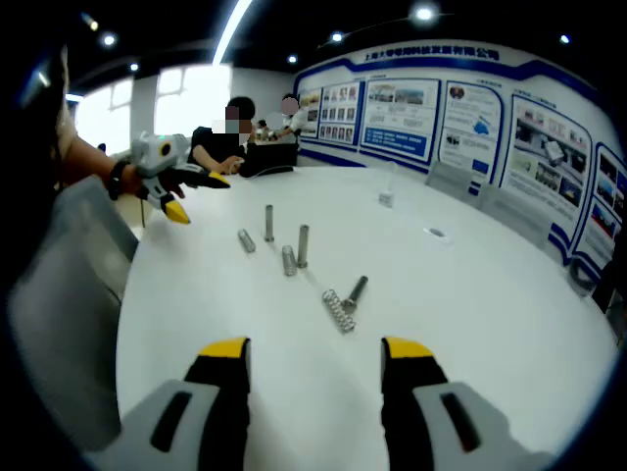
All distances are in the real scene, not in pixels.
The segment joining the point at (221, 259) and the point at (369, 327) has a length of 211mm.
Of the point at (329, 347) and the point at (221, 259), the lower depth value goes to the point at (329, 347).
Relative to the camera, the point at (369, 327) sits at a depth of 196mm.
